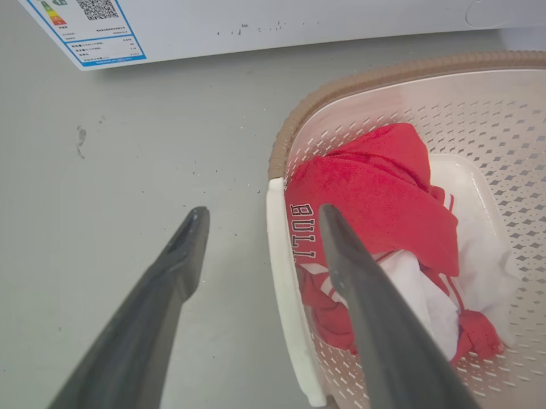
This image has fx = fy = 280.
Operator: Can you tell how far the surface at (18, 170) is from the camera in millimetres?
Robot: 346
Operator: Can you tell how far the surface at (186, 90) is from the camera in millimetres?
Robot: 366
Operator: Can you tell how far the surface at (355, 100) is from the camera in millimetres?
Robot: 210
Operator: Can you tell how far the surface at (17, 342) is from the camera in millimetres?
Robot: 306
Operator: Can you tell how far the surface at (48, 113) is from the camera in millimetres?
Robot: 360
Operator: Can you tell how far the surface at (372, 202) is from the camera in millimetres?
Robot: 228
Operator: Quick sanity check: the surface at (168, 110) more than 200 millimeters out from the camera? Write 1 for yes and 0 for no.
Robot: 1
